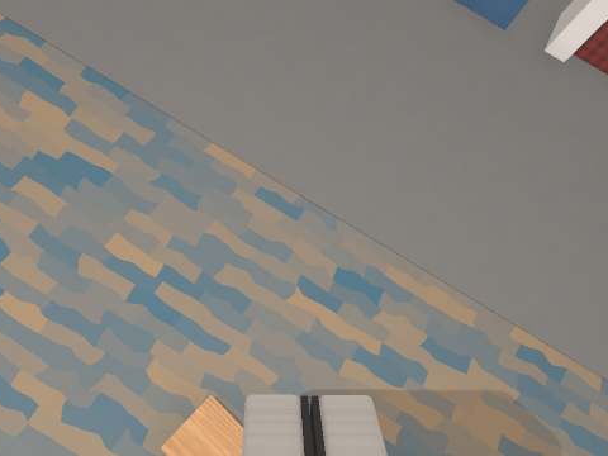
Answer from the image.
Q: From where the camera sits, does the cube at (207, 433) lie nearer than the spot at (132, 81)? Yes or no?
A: yes
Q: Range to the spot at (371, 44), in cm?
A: 170 cm
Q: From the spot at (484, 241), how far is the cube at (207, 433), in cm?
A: 129 cm
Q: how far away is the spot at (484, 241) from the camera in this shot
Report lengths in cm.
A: 153 cm
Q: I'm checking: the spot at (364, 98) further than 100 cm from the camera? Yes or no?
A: yes
